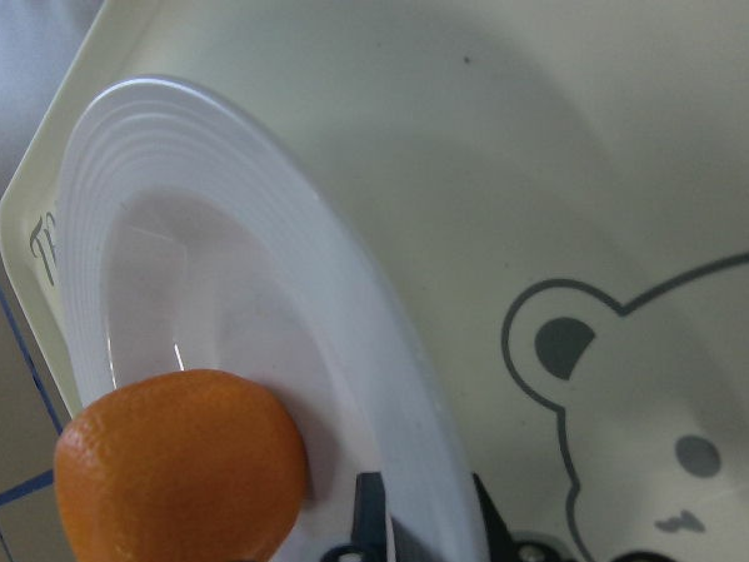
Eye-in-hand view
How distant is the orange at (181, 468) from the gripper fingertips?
6.7 cm.

